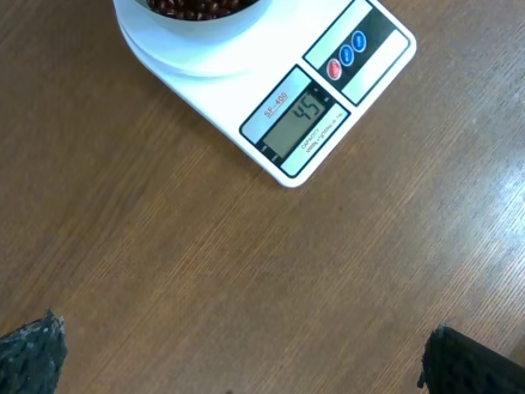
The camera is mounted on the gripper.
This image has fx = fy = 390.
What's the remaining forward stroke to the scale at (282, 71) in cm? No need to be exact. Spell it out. Twenty-three centimetres
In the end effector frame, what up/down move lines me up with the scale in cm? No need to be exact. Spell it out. Up: four centimetres
